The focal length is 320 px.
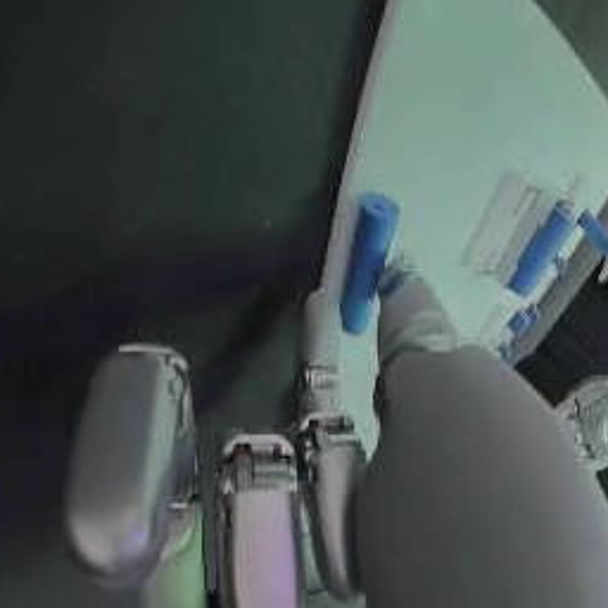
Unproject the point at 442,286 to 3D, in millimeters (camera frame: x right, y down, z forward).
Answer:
(87, -12, 192)

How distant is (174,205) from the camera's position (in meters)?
0.090

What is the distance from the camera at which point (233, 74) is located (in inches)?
3.05

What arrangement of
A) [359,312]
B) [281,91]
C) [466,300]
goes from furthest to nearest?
[466,300] → [359,312] → [281,91]

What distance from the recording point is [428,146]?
11.8 cm

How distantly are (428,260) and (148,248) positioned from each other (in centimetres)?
13.4

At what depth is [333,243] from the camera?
0.414 ft

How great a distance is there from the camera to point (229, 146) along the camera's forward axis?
3.48 inches

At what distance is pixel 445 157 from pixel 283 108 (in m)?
0.074

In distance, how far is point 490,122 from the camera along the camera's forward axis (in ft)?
0.406

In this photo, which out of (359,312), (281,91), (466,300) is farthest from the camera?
(466,300)

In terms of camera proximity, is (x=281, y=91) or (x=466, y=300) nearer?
(x=281, y=91)

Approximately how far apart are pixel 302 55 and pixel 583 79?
0.563 ft

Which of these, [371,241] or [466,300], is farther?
[466,300]

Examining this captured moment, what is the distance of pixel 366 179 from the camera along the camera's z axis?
0.114 m

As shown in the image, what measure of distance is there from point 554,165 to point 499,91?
0.325 feet

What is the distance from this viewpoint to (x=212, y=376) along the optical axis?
0.139 meters

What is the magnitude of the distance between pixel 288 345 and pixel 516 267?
16.0 centimetres

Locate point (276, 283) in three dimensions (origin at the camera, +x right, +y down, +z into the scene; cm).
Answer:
(-1.1, -0.6, 12.9)

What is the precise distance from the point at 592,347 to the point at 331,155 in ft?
6.852

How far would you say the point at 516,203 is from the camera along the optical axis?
15.2 cm

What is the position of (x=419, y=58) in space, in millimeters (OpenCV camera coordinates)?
(33, -66, 92)

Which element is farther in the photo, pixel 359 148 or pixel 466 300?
pixel 466 300
